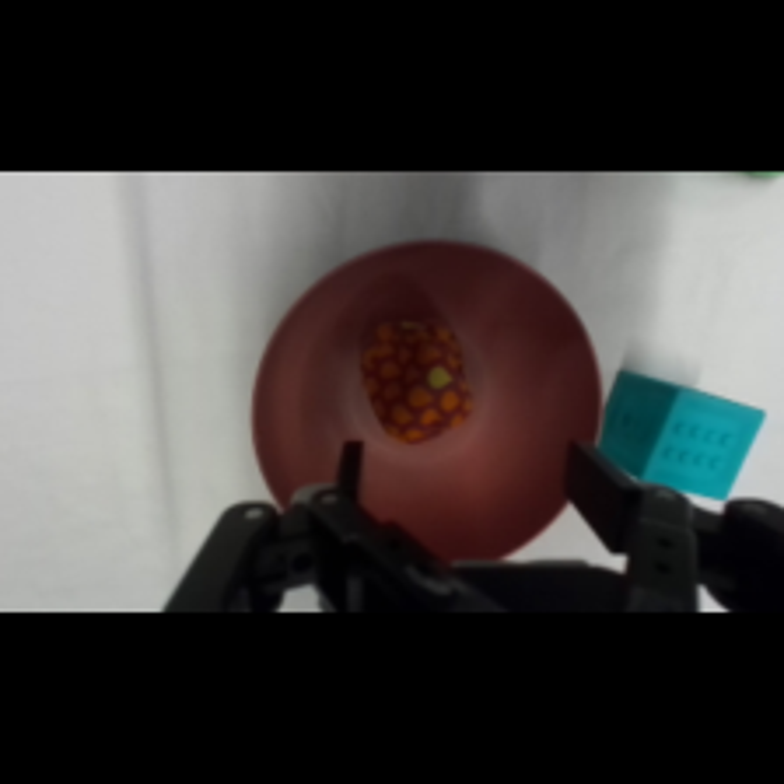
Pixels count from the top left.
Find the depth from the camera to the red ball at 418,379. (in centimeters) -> 24.1 cm.
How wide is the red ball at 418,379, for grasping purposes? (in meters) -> 0.058 m.
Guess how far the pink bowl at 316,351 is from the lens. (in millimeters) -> 238 mm.
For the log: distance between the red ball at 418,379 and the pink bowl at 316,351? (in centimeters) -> 5.9 cm.
